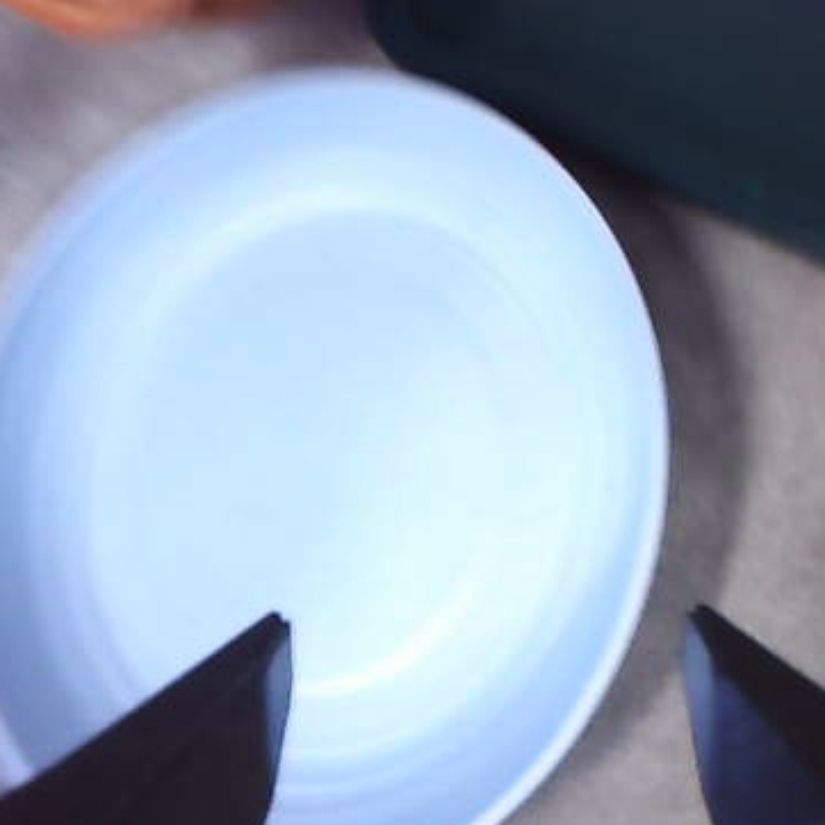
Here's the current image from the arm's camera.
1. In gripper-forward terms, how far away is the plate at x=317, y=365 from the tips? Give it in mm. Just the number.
162
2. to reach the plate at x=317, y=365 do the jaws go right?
no
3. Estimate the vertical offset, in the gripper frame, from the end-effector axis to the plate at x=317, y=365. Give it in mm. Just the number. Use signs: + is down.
22
